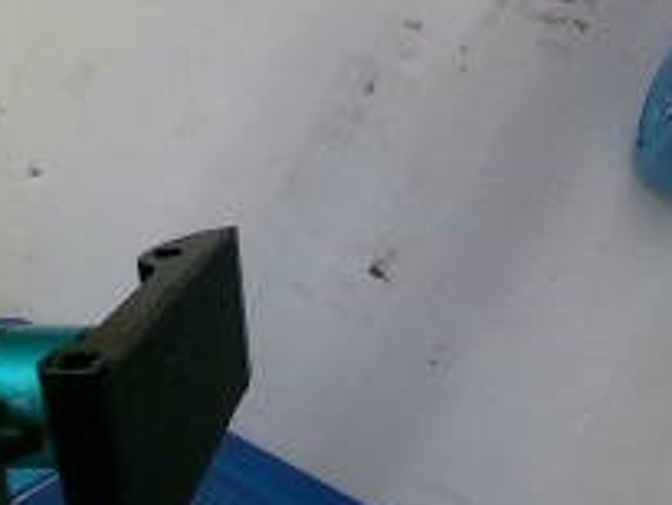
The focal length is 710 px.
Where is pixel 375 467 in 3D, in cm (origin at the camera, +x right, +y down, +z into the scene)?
(1.6, 8.6, 28.5)

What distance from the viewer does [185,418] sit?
0.089 metres

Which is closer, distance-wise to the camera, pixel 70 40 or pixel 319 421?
pixel 319 421

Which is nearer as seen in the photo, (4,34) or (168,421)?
(168,421)

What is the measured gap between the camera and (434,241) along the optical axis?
0.940 ft

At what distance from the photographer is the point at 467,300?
0.925 ft

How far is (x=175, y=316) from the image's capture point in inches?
3.43

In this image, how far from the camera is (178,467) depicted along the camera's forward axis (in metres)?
0.087

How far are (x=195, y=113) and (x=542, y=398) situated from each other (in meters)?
0.186

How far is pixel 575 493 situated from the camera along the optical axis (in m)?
0.267

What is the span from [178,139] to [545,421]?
0.628 ft

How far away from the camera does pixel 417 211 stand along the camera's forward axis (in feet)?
0.947

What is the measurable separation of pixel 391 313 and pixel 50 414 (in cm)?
22.0

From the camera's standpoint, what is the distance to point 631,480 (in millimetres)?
263

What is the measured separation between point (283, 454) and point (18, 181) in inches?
6.43

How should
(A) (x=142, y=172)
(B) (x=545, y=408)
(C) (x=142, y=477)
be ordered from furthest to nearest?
(A) (x=142, y=172)
(B) (x=545, y=408)
(C) (x=142, y=477)

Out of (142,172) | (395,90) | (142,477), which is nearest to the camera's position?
(142,477)

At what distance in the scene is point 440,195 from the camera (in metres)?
0.287

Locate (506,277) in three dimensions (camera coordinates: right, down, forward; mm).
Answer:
(69, 10, 279)

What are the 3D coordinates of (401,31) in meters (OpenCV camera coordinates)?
(0.028, -0.092, 0.296)

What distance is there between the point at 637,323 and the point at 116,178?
0.224 m

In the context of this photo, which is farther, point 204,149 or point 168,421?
point 204,149
